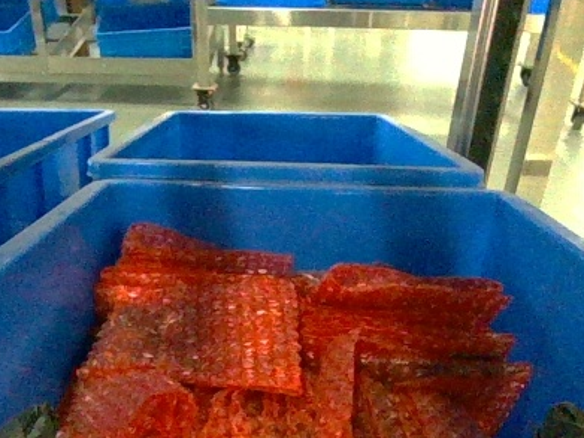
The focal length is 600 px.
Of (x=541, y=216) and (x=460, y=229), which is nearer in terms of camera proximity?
(x=541, y=216)

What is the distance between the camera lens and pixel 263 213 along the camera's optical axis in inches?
20.25

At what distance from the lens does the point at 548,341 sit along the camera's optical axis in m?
0.385

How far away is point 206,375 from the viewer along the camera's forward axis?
347mm

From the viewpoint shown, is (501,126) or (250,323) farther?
(501,126)

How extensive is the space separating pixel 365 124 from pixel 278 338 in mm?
646

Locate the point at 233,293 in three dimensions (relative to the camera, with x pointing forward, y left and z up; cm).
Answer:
(43.0, 4.2, -5.4)

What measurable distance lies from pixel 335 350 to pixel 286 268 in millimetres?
112

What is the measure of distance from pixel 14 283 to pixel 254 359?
5.78 inches

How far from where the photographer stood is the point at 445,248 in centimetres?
52.7

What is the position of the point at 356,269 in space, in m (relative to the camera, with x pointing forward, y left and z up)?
(0.434, -0.045, -0.037)

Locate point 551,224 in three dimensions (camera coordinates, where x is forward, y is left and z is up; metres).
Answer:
(0.424, -0.174, -0.005)

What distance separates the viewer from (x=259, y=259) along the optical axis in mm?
479

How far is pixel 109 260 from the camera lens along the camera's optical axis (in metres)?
0.484

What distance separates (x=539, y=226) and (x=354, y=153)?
0.564 meters

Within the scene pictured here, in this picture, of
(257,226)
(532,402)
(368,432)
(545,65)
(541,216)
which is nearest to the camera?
(368,432)

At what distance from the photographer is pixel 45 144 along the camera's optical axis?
66.8 cm

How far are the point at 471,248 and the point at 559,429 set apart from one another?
0.440 m

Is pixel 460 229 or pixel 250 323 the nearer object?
pixel 250 323

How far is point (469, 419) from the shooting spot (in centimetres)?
38.4

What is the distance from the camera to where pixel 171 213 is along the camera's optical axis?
510 mm

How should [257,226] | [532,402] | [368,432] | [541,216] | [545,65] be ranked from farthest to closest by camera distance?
[545,65]
[257,226]
[541,216]
[532,402]
[368,432]
